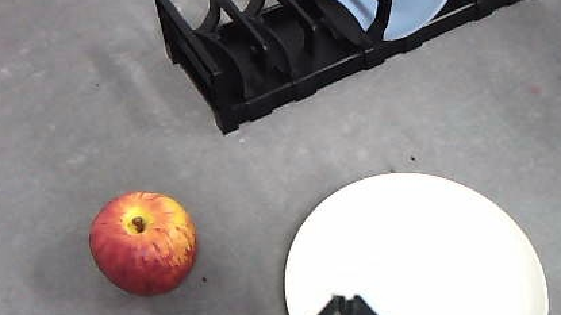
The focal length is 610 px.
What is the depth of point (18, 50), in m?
0.612
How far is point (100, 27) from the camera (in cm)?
63.6
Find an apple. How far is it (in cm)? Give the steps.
Location: (142, 231)
Edge pixels: (143, 192), (143, 295)
Apparent span = 295 − 192 = 103 px
Real span ≈ 7.6 cm
Depth = focal length × real span ÷ apparent span = 610 × 7.6 ÷ 103 = 45.0 cm
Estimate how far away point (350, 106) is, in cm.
59.9
